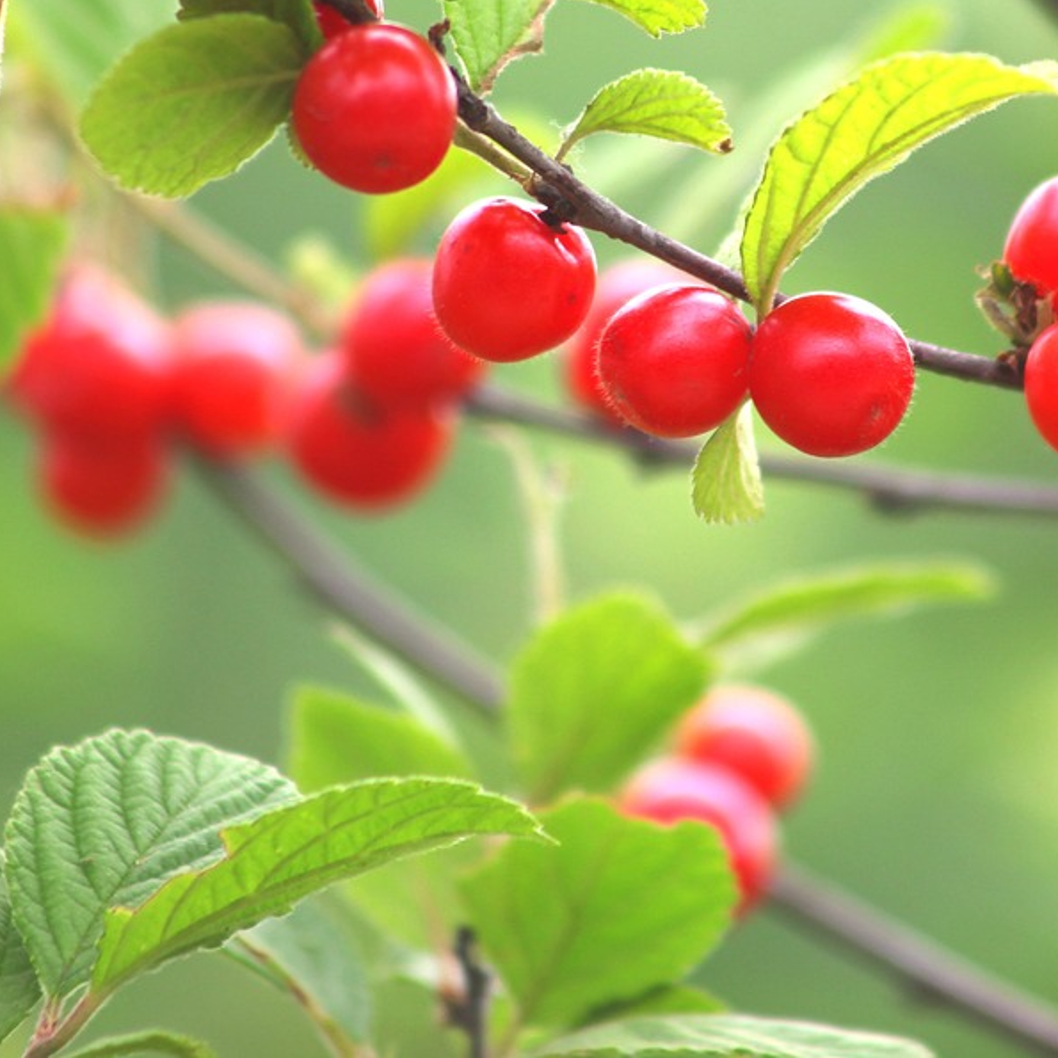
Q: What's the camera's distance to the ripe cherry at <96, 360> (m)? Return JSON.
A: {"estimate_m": 0.198}
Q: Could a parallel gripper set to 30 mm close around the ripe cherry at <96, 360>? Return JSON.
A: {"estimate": true}
